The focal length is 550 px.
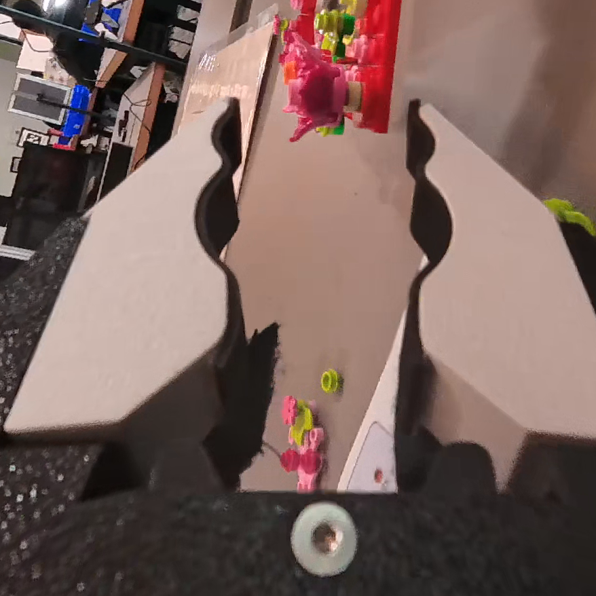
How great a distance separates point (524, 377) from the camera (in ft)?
0.236

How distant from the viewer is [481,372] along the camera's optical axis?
72 millimetres

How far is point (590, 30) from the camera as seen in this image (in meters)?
0.117

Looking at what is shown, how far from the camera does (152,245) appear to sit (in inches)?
3.51

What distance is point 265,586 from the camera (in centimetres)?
5.5

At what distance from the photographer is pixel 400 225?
18.0cm

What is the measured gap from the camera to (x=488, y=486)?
0.063m

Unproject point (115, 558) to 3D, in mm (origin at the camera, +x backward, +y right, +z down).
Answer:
(-56, -16, 21)

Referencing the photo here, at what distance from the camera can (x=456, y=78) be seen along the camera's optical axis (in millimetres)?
159

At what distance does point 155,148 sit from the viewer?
5.301 ft
